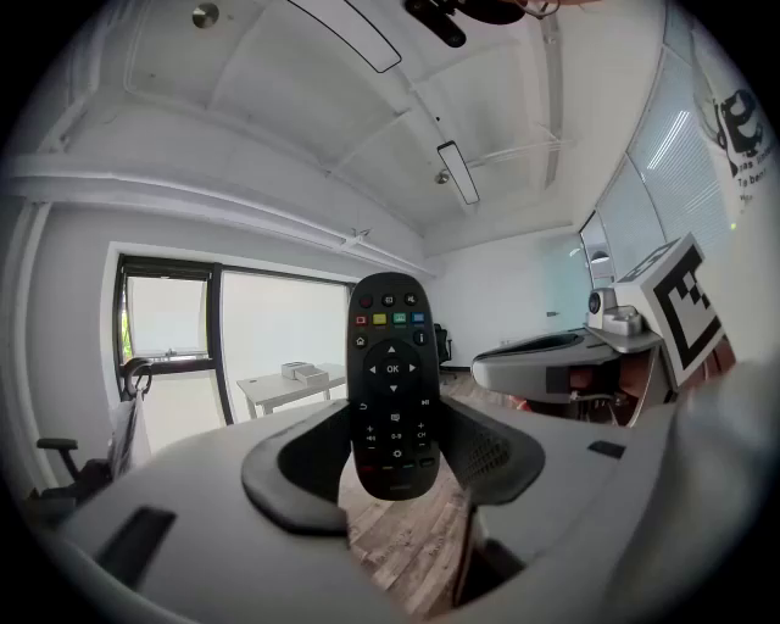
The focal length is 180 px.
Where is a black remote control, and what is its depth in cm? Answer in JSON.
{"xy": [391, 339], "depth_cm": 9.4}
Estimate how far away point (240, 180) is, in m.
1.094
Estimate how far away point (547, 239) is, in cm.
255.7
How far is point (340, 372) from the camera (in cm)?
144.5
